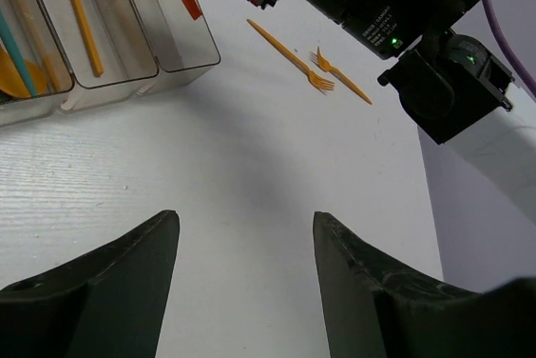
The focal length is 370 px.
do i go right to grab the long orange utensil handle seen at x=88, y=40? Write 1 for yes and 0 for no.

0

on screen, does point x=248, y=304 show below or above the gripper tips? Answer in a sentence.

Point x=248, y=304 appears below the gripper tips in the photo.

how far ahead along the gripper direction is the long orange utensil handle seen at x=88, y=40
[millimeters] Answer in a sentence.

The fingertips would come level with the long orange utensil handle seen at x=88, y=40 after a forward move of 249 millimeters.

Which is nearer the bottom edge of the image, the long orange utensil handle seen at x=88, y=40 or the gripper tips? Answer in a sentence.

The gripper tips are closer to the bottom edge than the long orange utensil handle seen at x=88, y=40.

